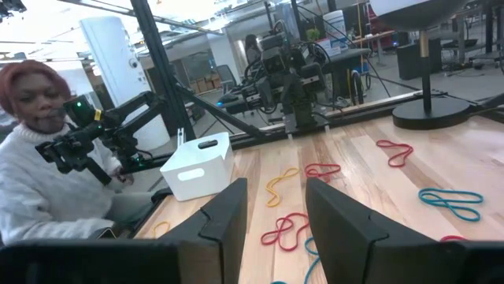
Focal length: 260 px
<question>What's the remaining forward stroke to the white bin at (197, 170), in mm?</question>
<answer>approximately 379 millimetres</answer>
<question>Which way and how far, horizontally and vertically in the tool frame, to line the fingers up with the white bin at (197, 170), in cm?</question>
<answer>13 centimetres to the left, 18 centimetres down</answer>
